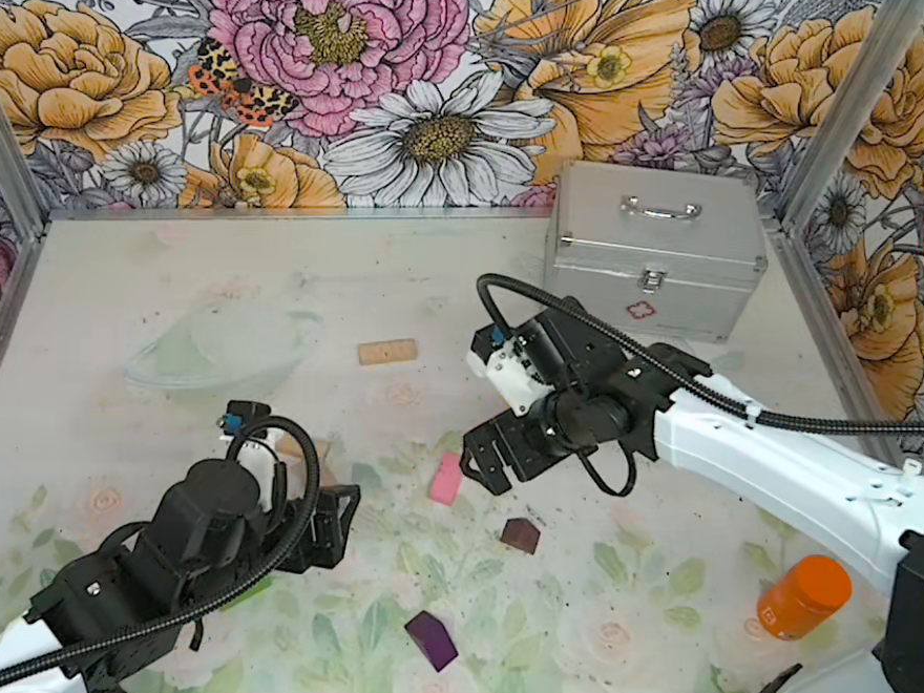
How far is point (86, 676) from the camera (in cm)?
52.0
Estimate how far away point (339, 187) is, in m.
1.248
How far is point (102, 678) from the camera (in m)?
0.536
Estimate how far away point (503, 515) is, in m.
0.930
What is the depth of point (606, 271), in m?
1.010
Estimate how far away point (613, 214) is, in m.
1.033
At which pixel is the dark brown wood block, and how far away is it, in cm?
(519, 531), 89.5 cm
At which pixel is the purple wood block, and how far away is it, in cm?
(431, 636), 83.3 cm
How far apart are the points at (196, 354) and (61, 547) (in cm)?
28.6
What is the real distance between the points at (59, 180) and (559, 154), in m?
0.766
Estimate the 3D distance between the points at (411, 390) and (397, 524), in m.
0.183
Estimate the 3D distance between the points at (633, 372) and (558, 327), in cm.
7.7
